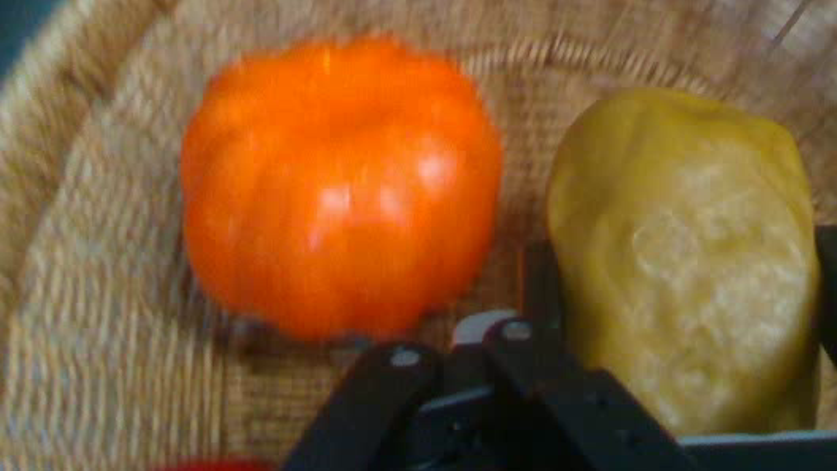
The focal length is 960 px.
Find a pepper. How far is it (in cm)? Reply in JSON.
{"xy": [682, 211], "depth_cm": 16.9}
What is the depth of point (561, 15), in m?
0.292
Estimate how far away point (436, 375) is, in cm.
13.1
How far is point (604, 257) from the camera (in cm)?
16.7
